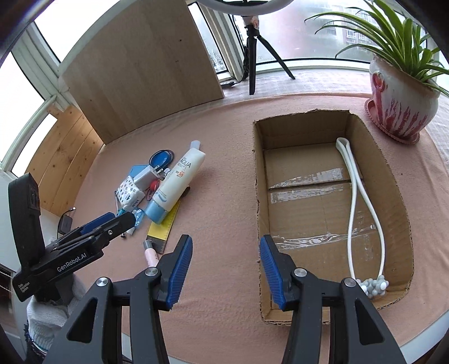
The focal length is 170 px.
(1) Can u tell how long the sunscreen tube at (172, 187) is
Use millimeters. A rough figure will do. Spell it out.
Solution: One hundred forty-two millimetres
(2) closer to camera: the cardboard box at (303, 182) or the yellow ruler at (158, 233)?
Solution: The cardboard box
